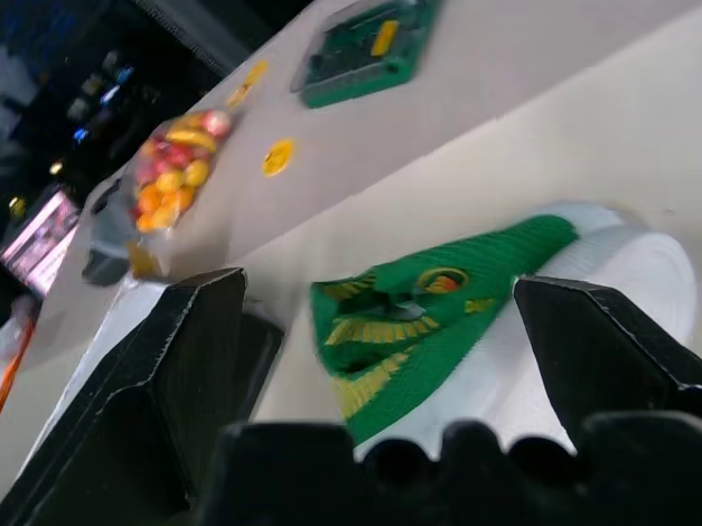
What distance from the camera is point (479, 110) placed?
0.30 meters

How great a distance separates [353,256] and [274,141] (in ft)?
0.73

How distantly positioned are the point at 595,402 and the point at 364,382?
141 mm

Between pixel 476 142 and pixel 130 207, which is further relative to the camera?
pixel 130 207

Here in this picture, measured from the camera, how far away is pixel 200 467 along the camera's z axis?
0.221 ft

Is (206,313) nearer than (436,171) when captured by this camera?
Yes

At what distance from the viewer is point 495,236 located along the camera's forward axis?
20.0 cm

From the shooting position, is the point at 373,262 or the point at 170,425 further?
the point at 373,262

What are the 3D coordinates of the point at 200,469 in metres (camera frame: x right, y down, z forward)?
(-0.023, 0.032, 0.067)

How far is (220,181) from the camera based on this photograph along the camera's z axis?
20.35 inches

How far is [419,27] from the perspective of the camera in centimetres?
37.5

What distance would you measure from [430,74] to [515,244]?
0.712 feet

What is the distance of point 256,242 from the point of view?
0.40m

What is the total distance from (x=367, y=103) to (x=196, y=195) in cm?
26.0

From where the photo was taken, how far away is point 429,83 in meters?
0.35

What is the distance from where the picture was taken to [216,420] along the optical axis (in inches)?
3.03

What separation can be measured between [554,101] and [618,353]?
235 millimetres

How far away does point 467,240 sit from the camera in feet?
0.67

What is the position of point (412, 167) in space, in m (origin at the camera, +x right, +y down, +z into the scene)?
(0.044, -0.068, 0.315)

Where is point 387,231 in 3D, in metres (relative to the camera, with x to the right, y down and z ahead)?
(0.025, -0.022, 0.302)

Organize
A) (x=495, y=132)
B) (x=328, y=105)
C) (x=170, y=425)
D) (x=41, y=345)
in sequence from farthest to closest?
(x=41, y=345), (x=328, y=105), (x=495, y=132), (x=170, y=425)

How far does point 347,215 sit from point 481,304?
0.16 meters

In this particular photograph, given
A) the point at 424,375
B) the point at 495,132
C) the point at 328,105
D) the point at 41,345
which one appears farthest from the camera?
the point at 41,345
